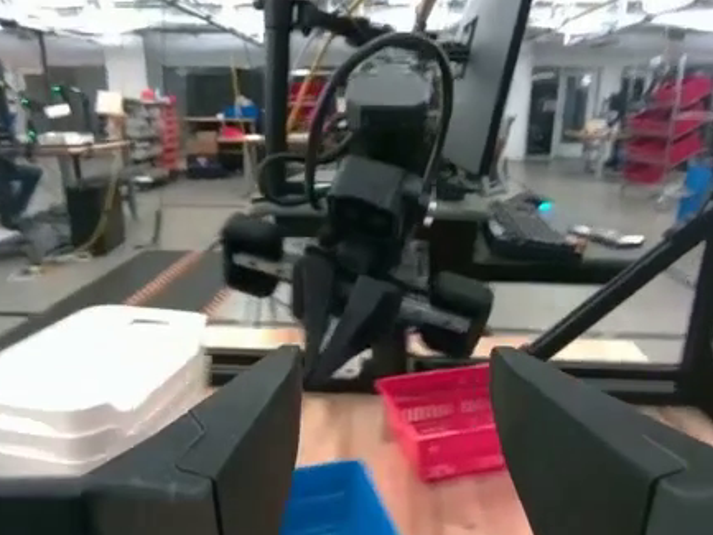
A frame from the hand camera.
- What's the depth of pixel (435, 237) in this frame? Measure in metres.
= 0.99
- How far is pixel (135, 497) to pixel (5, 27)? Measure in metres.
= 5.94
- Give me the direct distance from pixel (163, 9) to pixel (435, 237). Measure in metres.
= 4.94
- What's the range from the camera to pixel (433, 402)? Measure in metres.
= 0.58
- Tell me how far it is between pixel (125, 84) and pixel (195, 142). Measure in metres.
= 0.80
